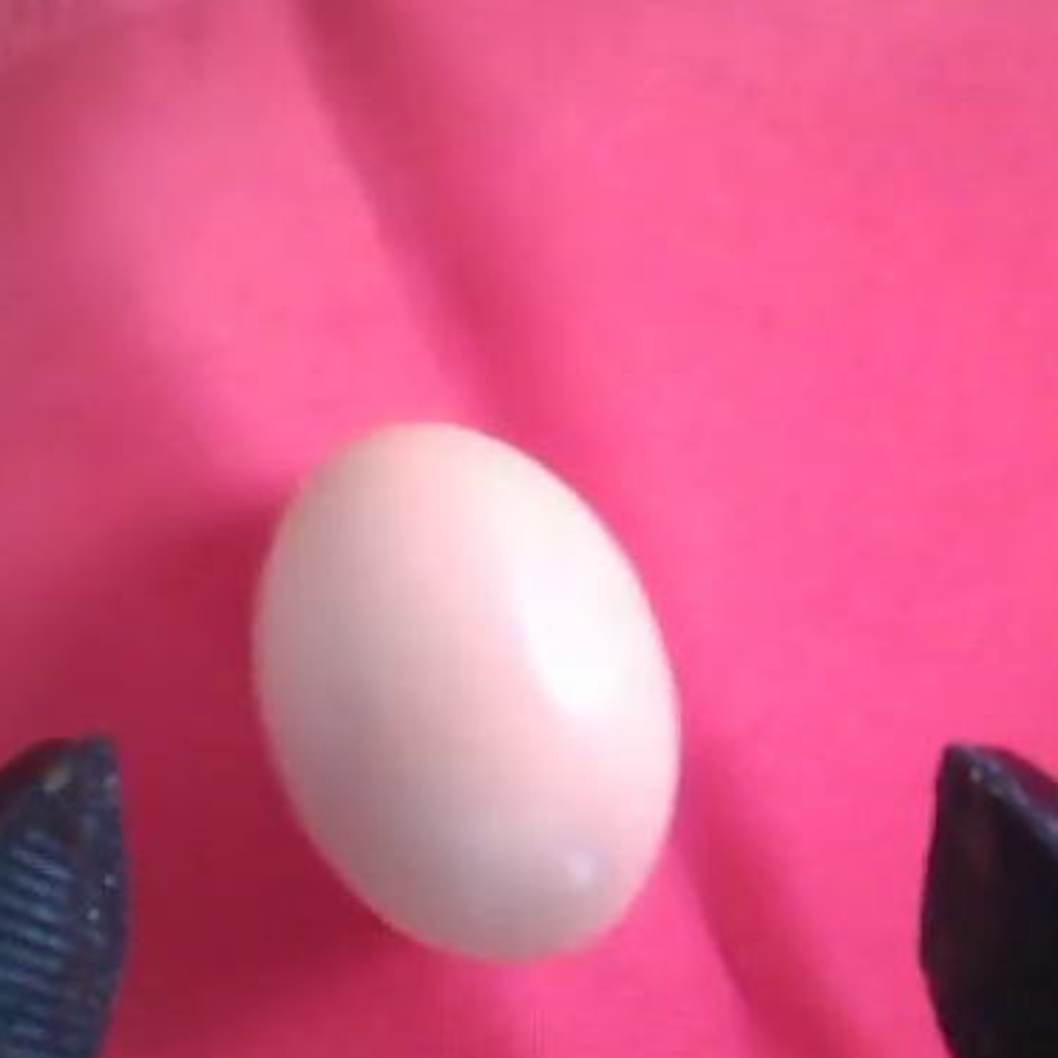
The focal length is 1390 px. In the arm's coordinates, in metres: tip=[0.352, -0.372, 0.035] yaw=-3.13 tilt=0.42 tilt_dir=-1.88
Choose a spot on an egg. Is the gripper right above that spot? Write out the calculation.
Egg: pixel (463, 682)
Where the gripper would land: (522, 812)
Gap right in the image ≈ -0.006 m
Gap up in the image ≈ 0.013 m
Image right, in the arm's axes = (cos(yaw), sin(yaw)) = (cos(-3.13), sin(-3.13)) = (-1.000, -0.012)
Image up, in the arm's axes = (-sin(yaw), cos(yaw)) = (0.012, -1.000)
Move = gap right × image right + gap up × image up = -0.006 × (-1.000, -0.012) + 0.013 × (0.012, -1.000) = (0.006, -0.013) m
Target = tip + move = (0.352, -0.372) + (0.006, -0.013) = (0.358, -0.385) m
Length of the move = √(0.006² + (-0.013)²) = 0.014 m
Lined up (within 0.02 m)? 0.014 < 0.02, so yes
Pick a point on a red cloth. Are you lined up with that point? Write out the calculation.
Red cloth: pixel (937, 228)
Where the gripper would land: (522, 812)
Gap right in the image ≈ 0.060 m
Gap up in the image ≈ 0.067 m
Image right, in the arm's axes = (cos(yaw), sin(yaw)) = (cos(-3.13), sin(-3.13)) = (-1.000, -0.012)
Image up, in the arm's axes = (-sin(yaw), cos(yaw)) = (0.012, -1.000)
Move = gap right × image right + gap up × image up = 0.060 × (-1.000, -0.012) + 0.067 × (0.012, -1.000) = (-0.059, -0.068) m
Target = tip + move = (0.352, -0.372) + (-0.059, -0.068) = (0.293, -0.440) m
Length of the move = √((-0.059)² + (-0.068)²) = 0.090 m
Lined up (within 0.02 m)? 0.090 ≥ 0.02, so no
